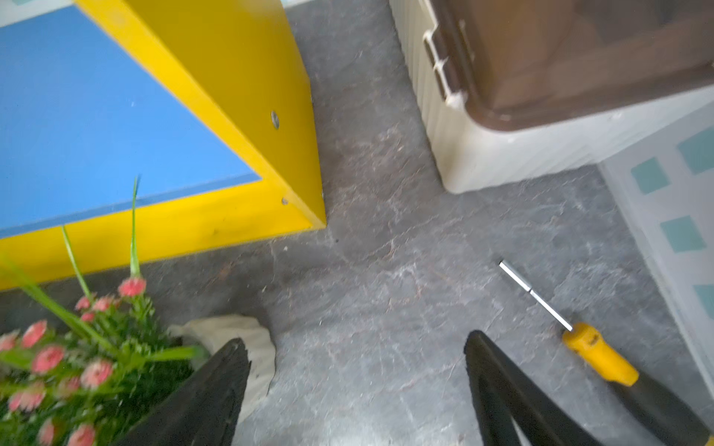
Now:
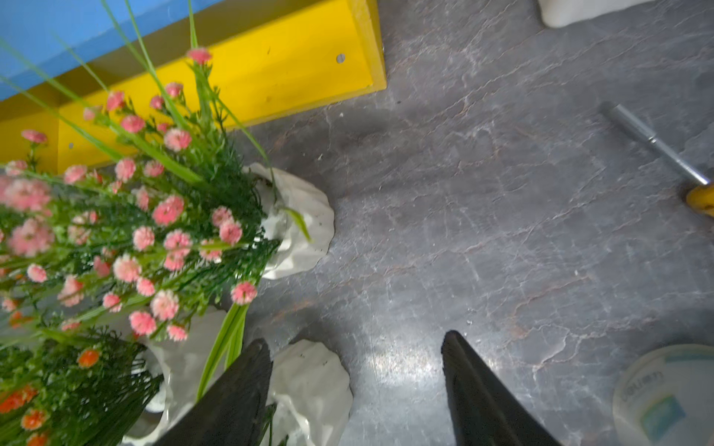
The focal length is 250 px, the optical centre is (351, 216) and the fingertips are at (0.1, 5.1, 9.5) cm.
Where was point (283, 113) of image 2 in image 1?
[230, 244]
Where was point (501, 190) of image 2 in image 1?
[426, 327]
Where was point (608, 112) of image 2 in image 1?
[498, 261]
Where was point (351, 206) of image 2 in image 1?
[293, 342]
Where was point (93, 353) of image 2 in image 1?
out of view
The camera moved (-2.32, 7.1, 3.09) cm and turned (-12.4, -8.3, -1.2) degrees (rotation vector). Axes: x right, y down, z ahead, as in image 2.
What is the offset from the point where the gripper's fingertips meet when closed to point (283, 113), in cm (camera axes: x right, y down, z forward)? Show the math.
Match in image 1: (230, 244)
Lens distortion: small, but non-square pixels can throw off triangulation
Depth by eye ~ 28.0 cm
Right of the camera ~ -7.5 cm
Down from the camera ~ -10.7 cm
From the fingertips = (right, down, depth) - fingertips = (-7.5, -10.7, 28.0) - (0.1, 5.1, 9.5) = (-7.6, -15.8, 18.5) cm
Is that point where the fingertips would close? no
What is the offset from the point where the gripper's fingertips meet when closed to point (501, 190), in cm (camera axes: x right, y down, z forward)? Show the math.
Match in image 1: (426, 327)
Lens distortion: small, but non-square pixels can throw off triangulation
Depth by eye ~ 21.8 cm
Right of the camera ~ 13.1 cm
Down from the camera ~ -2.1 cm
From the fingertips = (right, down, depth) - fingertips = (13.1, -2.1, 21.8) - (0.1, 5.1, 9.5) = (13.0, -7.2, 12.3) cm
Is that point where the fingertips would close? no
